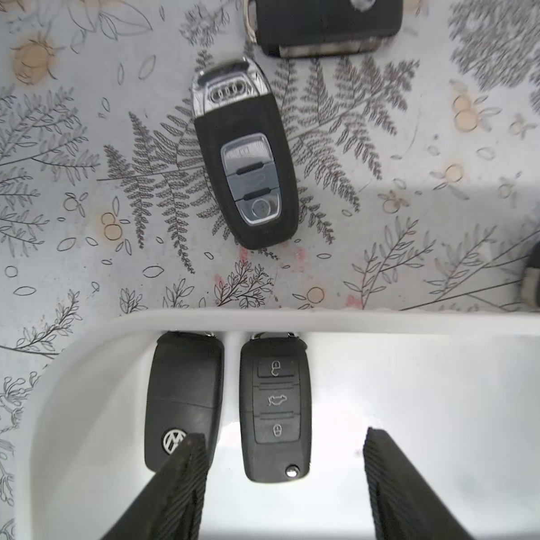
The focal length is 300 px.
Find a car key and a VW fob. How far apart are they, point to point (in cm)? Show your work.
Car key: pixel (275, 402), depth ≈ 13.9 cm
VW fob: pixel (182, 398), depth ≈ 13.9 cm
Offset in the image plane ≈ 4.3 cm
Depth offset = 13.9 - 13.9 = 0.0 cm
Straight-line distance = sqrt(offset in the image plane^2 + depth offset^2) = sqrt(4.3^2 + 0.0^2) = 4.3 cm
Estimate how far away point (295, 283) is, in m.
0.155
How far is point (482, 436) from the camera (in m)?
0.158
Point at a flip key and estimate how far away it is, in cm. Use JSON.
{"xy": [325, 23], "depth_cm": 13.1}
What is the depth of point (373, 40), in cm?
13.4
